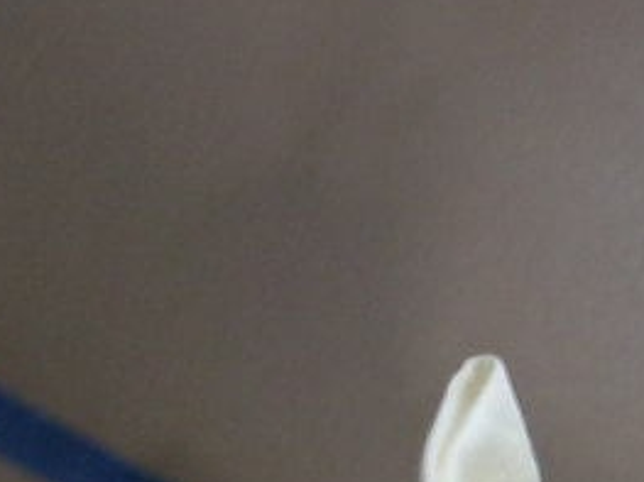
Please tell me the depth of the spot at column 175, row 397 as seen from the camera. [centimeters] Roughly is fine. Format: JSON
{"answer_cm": 20}
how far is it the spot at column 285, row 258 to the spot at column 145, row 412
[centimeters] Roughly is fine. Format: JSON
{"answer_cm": 4}
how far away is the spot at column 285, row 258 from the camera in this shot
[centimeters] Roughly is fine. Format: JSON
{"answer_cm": 21}
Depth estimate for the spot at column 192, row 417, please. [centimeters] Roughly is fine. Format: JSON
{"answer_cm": 20}
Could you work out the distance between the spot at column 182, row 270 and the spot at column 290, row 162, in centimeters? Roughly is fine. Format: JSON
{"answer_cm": 3}
